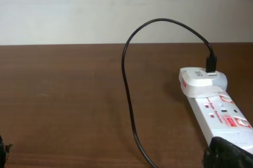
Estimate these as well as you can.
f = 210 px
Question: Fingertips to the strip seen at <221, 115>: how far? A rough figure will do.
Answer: 29 centimetres

